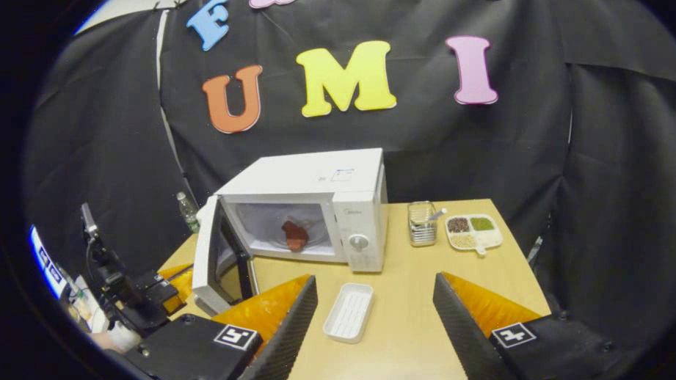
Q: Can you tell how far the wooden table seen at (400,350) is from the camera (inches)?
A: 13.6 inches
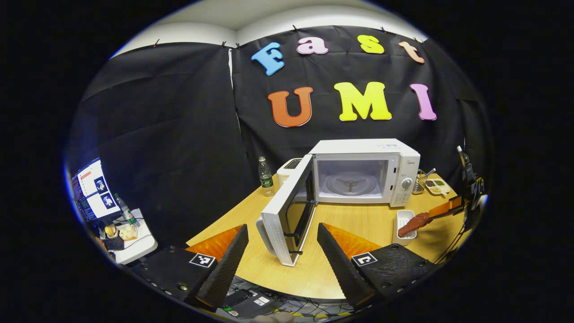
Q: Can you tell how far the microwave door seen at (287,215) is from the camera (inches)?
A: 9.7 inches
